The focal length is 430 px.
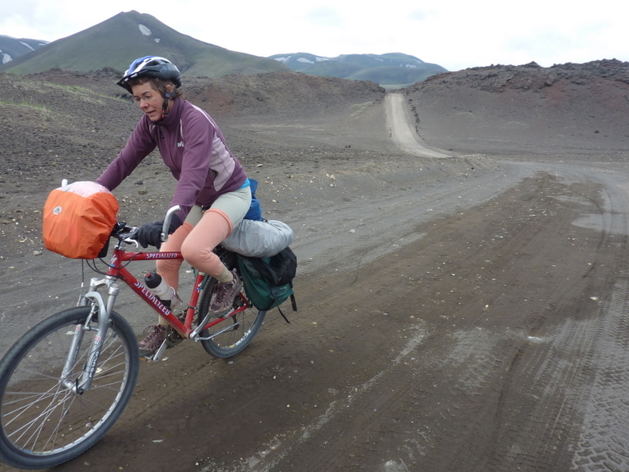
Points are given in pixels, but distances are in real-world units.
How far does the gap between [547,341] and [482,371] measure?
2.83ft

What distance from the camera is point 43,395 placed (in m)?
2.73

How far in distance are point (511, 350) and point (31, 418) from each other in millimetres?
3551

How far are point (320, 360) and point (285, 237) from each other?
1.07 meters

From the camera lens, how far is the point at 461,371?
3.36 meters

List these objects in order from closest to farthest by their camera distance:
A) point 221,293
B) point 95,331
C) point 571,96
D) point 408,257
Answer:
point 95,331 < point 221,293 < point 408,257 < point 571,96

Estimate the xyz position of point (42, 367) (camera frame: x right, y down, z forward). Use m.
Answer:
(-1.96, 0.95, 3.09)

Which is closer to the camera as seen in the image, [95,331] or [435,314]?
[95,331]

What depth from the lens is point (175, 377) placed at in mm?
3254

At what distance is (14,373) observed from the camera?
7.17 feet

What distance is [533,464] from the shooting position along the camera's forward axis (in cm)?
246

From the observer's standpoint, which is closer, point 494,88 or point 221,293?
point 221,293

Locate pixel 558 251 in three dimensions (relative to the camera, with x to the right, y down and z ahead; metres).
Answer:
(3.55, 0.23, 6.17)

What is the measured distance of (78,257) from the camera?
2.16 metres

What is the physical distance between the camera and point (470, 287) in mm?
4926

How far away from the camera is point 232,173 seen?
2.96 m

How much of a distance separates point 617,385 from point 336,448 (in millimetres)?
2178

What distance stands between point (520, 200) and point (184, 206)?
9198mm

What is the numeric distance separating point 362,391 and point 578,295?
306cm

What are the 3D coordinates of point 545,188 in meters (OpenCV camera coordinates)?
(6.40, -1.32, 11.75)

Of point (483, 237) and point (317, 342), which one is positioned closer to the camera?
point (317, 342)

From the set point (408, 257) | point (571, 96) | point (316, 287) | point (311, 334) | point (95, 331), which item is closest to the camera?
point (95, 331)

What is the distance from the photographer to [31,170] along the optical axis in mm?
8817
